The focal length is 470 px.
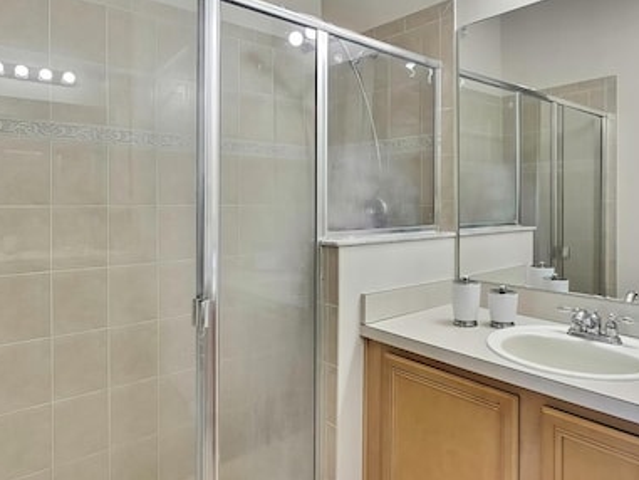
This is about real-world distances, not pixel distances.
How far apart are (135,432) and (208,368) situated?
74 cm

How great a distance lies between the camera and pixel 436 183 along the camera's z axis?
203cm

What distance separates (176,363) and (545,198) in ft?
5.17

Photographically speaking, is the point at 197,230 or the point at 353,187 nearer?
the point at 197,230

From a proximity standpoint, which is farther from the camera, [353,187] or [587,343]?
[353,187]

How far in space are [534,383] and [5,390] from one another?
1.75m

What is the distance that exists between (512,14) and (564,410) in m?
1.41

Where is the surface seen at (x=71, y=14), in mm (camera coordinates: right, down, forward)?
(-917, -840, 1695)

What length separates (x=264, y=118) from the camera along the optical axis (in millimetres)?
1571

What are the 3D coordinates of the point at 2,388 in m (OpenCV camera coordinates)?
(-1.11, 0.51, 1.76)

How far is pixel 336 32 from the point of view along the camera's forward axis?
1.69 meters

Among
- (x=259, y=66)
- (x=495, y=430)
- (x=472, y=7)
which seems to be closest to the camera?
(x=495, y=430)

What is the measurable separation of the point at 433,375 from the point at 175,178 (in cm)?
109

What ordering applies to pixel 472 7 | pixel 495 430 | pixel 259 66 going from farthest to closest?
pixel 472 7 > pixel 259 66 > pixel 495 430

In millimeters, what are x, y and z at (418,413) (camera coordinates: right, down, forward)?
(311, 531, 1502)

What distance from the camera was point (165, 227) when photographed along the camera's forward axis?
1.88 m

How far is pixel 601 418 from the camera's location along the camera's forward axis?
3.56 feet

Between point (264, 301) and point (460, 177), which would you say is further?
point (460, 177)

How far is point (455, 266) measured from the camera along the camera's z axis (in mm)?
1993

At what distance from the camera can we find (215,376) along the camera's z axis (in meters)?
1.53

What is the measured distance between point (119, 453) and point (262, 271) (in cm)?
105

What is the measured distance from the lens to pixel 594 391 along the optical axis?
3.48 feet

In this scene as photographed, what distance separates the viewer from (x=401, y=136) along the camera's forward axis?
2.03m
